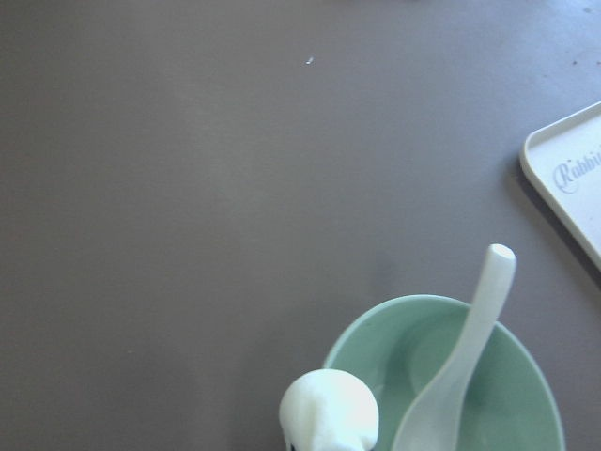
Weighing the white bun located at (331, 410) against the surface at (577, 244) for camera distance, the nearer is the white bun located at (331, 410).
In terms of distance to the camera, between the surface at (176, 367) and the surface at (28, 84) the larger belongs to the surface at (28, 84).
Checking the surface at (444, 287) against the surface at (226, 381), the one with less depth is the surface at (226, 381).
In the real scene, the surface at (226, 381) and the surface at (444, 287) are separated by 16.3 cm, point to point.
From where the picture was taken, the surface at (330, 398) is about 17.5 cm away.
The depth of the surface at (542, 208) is 36.5 cm.
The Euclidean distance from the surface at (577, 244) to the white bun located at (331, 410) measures 28.7 cm.
